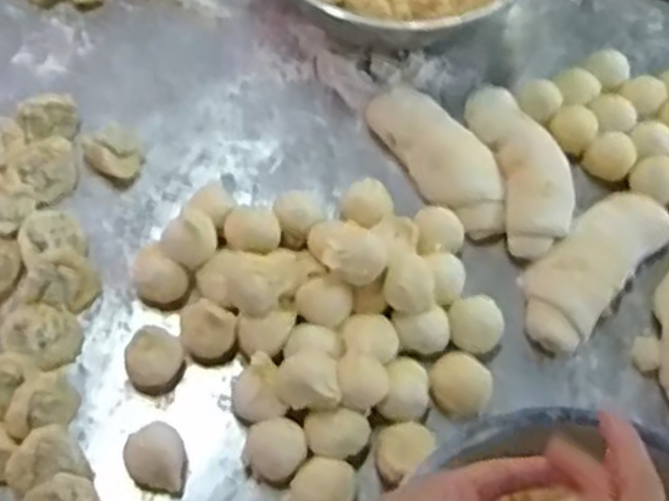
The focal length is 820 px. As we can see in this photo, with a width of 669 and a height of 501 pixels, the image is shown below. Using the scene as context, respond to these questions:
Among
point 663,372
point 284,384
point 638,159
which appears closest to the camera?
point 284,384

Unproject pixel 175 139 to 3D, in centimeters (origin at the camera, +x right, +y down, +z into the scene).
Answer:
(-15.2, -10.6, 77.1)

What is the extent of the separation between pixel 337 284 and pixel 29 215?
0.882 ft

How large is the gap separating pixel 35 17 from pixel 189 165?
23.4 cm

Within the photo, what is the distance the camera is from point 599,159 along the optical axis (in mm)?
766

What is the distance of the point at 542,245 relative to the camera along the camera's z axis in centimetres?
72.2

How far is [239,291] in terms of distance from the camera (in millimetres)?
630

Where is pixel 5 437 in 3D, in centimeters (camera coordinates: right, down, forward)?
(-24.3, 13.7, 59.9)

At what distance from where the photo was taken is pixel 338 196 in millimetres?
748

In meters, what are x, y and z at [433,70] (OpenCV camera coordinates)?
(0.098, -0.181, 0.821)

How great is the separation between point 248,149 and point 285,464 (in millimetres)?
299

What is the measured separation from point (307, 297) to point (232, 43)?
0.308 m

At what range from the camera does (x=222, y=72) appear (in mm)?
814

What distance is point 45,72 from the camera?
0.787 m

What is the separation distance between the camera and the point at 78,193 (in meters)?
0.724

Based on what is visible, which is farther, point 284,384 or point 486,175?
point 486,175

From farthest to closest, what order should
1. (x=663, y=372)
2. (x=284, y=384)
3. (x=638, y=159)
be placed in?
(x=638, y=159), (x=663, y=372), (x=284, y=384)

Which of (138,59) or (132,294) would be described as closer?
(132,294)

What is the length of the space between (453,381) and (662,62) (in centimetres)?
42.0

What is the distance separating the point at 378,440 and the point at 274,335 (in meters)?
0.114

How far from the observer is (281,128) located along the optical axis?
0.784 meters

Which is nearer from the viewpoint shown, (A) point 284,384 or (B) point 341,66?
(A) point 284,384

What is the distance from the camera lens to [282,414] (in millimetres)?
629
